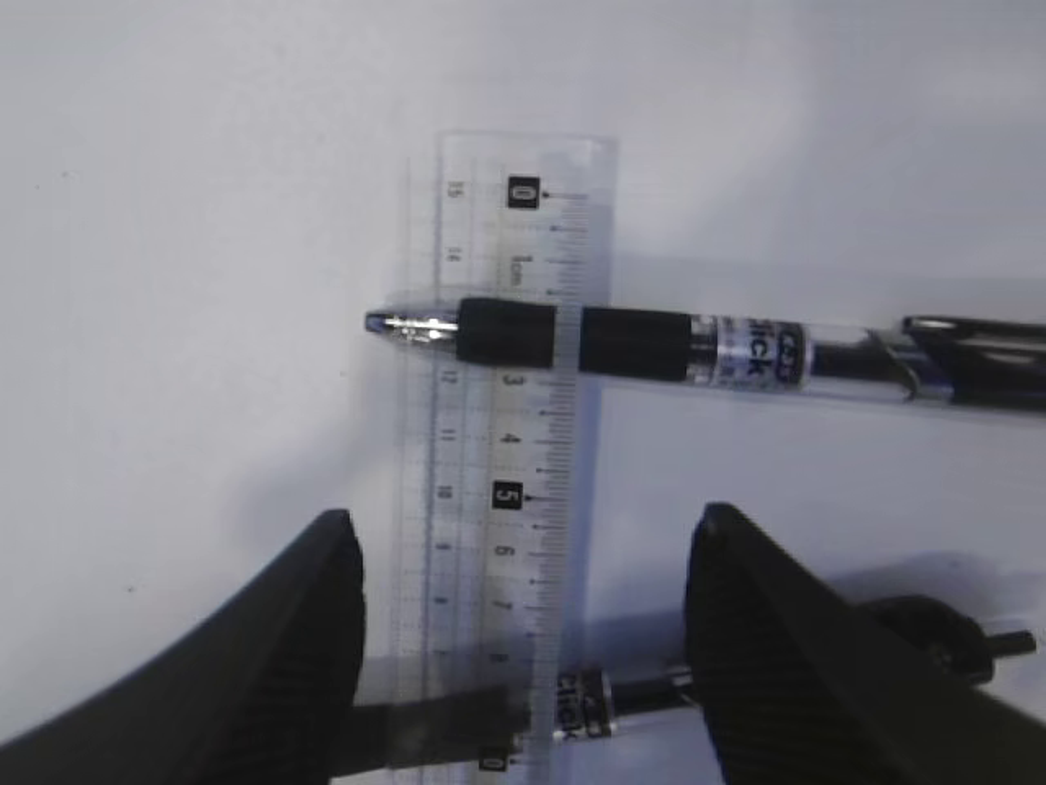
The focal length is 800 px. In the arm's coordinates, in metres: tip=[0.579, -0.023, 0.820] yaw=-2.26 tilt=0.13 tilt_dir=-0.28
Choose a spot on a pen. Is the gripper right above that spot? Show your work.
Pen: pixel (942, 360)
Spot straight below the gripper: (521, 478)
Error right in the image ≈ 0.068 m
Error up in the image ≈ 0.021 m
Image right, in the arm's axes = (cos(yaw), sin(yaw)) = (cos(-2.26), sin(-2.26)) = (-0.636, -0.772)
Image up, in the arm's axes = (-sin(yaw), cos(yaw)) = (0.772, -0.636)
Move = error right × image right + error up × image up = 0.068 × (-0.636, -0.772) + 0.021 × (0.772, -0.636) = (-0.027, -0.066) m
Goal = tip + move = (0.579, -0.023) + (-0.027, -0.066) = (0.552, -0.089) m
Distance to move = √((-0.027)² + (-0.066)²) = 0.071 m
Lined up (within 0.02 m)? 0.071 ≥ 0.02, so no
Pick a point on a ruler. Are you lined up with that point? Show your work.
Ruler: pixel (514, 211)
Spot straight below the gripper: (521, 478)
Error right in the image ≈ -0.001 m
Error up in the image ≈ 0.044 m
Image right, in the arm's axes = (cos(yaw), sin(yaw)) = (cos(-2.26), sin(-2.26)) = (-0.636, -0.772)
Image up, in the arm's axes = (-sin(yaw), cos(yaw)) = (0.772, -0.636)
Move = error right × image right + error up × image up = -0.001 × (-0.636, -0.772) + 0.044 × (0.772, -0.636) = (0.035, -0.027) m
Goal = tip + move = (0.579, -0.023) + (0.035, -0.027) = (0.614, -0.050) m
Distance to move = √(0.035² + (-0.027)²) = 0.044 m
Lined up (within 0.02 m)? 0.044 ≥ 0.02, so no
